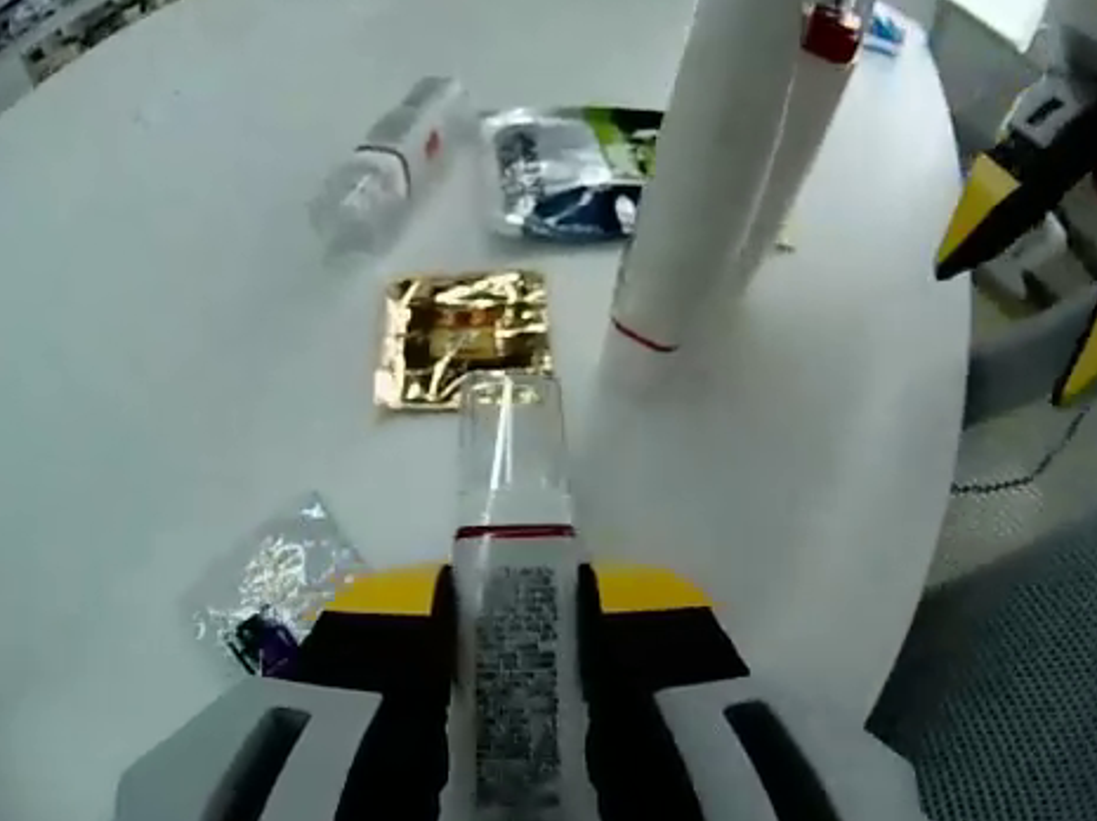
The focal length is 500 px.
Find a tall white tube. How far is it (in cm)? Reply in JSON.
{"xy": [723, 79], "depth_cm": 7.6}
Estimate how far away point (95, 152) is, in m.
0.29
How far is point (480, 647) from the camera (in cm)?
9.1
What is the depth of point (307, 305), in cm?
19.9
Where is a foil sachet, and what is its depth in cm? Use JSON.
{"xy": [272, 581], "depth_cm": 13.7}
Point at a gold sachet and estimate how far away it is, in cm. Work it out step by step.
Position in the image: (463, 338)
Endpoints: (380, 346), (547, 338)
Size in pixels = sqrt((547 - 380)^2 + (346 - 338)^2) = 167 px
Physical size ≈ 6.4 cm
Depth = focal length * physical size / size in pixels = 500 * 6.4 / 167 = 19.2 cm
